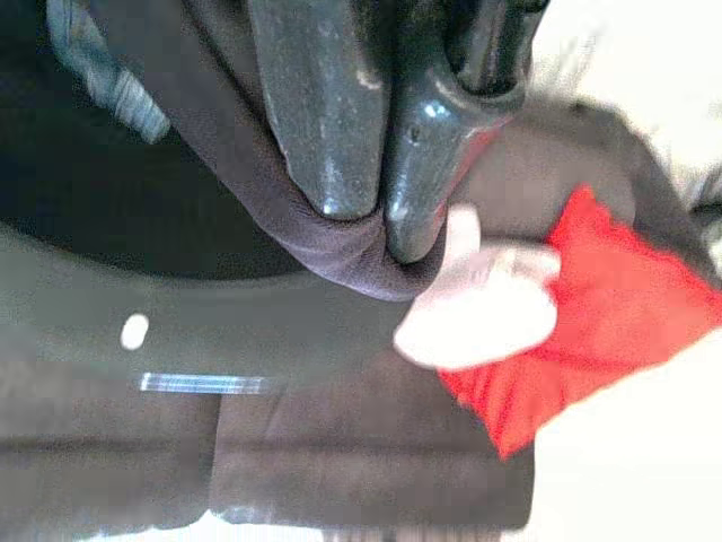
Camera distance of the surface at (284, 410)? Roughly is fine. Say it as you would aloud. ninety-four centimetres
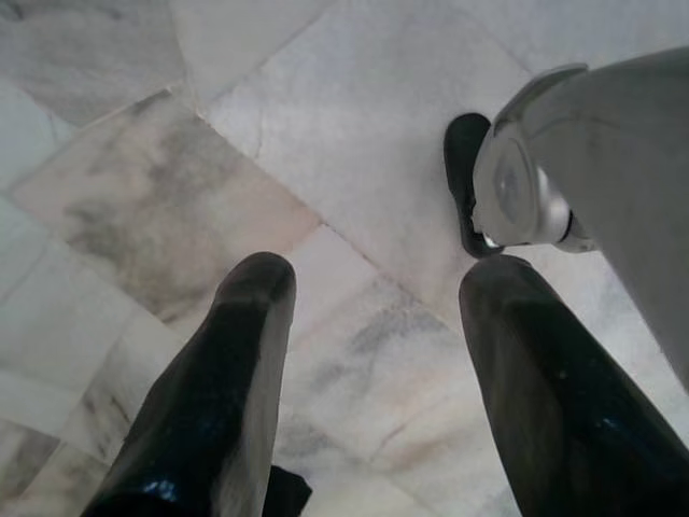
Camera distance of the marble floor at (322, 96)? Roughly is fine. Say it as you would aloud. fifty-five centimetres
